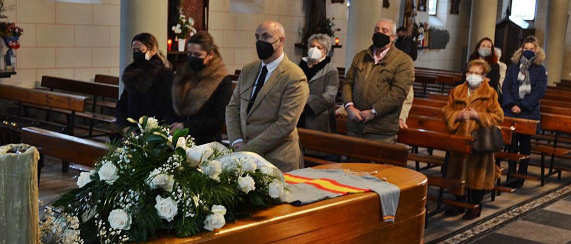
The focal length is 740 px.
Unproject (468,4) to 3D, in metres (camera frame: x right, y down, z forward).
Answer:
(5.39, -3.47, 21.82)

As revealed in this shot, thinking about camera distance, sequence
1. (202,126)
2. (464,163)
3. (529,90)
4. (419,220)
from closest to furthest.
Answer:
(419,220), (202,126), (464,163), (529,90)

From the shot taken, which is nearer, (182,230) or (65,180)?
(182,230)

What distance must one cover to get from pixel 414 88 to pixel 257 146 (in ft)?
37.6

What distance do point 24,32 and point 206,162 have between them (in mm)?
8217

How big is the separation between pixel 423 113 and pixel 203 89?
408cm

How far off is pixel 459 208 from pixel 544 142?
555 cm

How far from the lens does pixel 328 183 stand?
3.34m

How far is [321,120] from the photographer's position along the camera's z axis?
20.1ft

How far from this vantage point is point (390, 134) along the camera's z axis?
5885 mm

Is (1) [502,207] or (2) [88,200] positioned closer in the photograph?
(2) [88,200]

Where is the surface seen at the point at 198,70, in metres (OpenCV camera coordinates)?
(-0.58, -0.34, 4.96)

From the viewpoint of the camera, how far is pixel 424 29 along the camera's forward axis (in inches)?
774

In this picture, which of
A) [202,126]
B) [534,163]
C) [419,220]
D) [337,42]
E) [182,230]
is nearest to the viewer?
[182,230]

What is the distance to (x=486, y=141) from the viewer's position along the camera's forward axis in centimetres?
611

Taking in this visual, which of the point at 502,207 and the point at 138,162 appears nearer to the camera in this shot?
the point at 138,162

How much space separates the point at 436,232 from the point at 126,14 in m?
3.81

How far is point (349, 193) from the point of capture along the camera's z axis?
10.5 feet

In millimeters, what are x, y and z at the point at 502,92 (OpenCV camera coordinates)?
(2398, -324, 8212)

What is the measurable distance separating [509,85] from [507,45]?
14.4 m

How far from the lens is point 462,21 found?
2170 centimetres

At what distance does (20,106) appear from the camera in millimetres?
9313

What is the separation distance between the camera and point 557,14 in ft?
57.9
